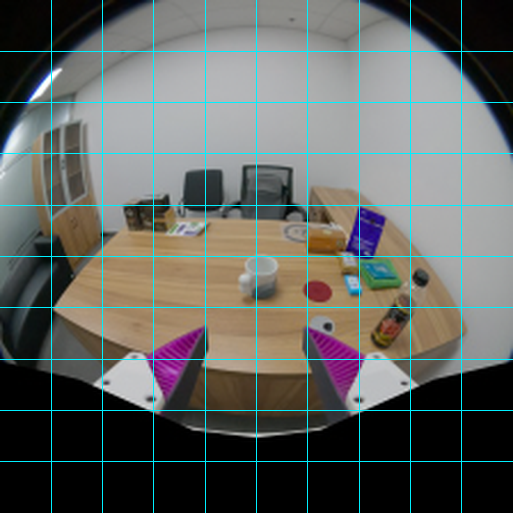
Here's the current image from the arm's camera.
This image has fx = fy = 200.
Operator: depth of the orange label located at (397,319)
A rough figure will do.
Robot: about 350 millimetres
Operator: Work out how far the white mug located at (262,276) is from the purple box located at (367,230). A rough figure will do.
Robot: about 470 millimetres
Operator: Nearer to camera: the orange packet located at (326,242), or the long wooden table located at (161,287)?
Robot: the long wooden table
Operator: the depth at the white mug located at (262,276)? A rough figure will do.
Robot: about 511 millimetres
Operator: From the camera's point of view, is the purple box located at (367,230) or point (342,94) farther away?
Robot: point (342,94)
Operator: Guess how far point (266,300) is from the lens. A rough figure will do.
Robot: about 559 millimetres
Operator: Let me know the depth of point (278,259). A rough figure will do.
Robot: about 722 millimetres
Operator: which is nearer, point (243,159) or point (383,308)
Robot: point (383,308)
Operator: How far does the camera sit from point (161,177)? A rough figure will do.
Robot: about 1896 millimetres
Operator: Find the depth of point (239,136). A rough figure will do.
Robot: about 1677 millimetres
